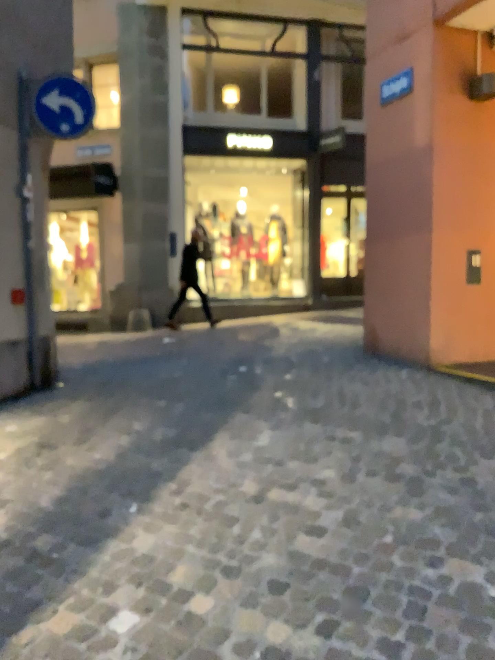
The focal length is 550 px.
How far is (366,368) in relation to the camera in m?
4.79

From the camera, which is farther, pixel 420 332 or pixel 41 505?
pixel 420 332

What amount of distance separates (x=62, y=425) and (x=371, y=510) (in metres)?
2.34

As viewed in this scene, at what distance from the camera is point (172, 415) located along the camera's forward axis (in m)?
3.94

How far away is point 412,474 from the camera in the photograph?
9.11 ft

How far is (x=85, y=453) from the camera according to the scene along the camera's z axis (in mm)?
3352

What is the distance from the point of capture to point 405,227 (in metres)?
4.92

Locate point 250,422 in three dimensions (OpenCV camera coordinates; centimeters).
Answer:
(2, 66, 368)

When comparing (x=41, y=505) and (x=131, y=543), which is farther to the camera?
(x=41, y=505)

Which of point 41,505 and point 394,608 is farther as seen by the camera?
point 41,505

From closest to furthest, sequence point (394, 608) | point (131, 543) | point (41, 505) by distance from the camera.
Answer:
point (394, 608) → point (131, 543) → point (41, 505)

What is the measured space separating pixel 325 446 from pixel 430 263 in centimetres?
228

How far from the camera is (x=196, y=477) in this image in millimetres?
2920

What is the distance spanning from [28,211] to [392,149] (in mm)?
3231

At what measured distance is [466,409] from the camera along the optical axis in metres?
3.67

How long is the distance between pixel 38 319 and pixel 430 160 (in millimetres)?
3621

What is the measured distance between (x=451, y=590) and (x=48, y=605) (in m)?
1.40

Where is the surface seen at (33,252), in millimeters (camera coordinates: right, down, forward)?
(-1823, -600, 4742)

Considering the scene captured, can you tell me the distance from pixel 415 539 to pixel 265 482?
836 millimetres

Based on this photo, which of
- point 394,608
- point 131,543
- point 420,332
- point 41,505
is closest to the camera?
point 394,608

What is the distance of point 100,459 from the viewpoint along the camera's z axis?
3254 millimetres

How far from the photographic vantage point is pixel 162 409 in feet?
13.4

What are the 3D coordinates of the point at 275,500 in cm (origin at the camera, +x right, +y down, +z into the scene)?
(14, 84, 261)
